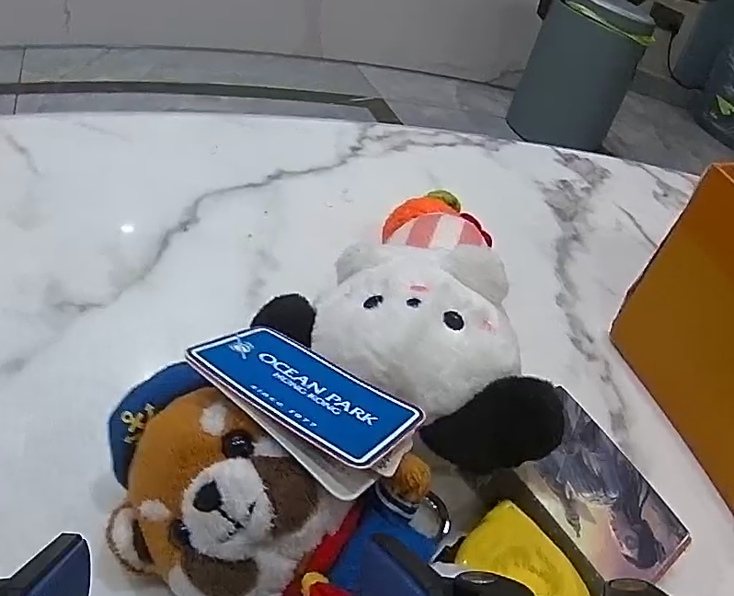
What is the distance between the camera and pixel (733, 323)? (in cm) -> 29.3 centimeters
Is it pixel (81, 32) or the red panda plush at (224, 505) that's farther from the camera? -> pixel (81, 32)
Pixel (666, 311) further away than pixel (138, 552)? Answer yes or no. -> yes
Tell me how far into the scene pixel (694, 100) sits, measured from the camera. (in cm) -> 242.2 centimeters
Let me know the depth of pixel (673, 484). (in cm) -> 29.8 centimeters
What depth does the camera see pixel (205, 371) at? (in cm) -> 18.2 centimeters
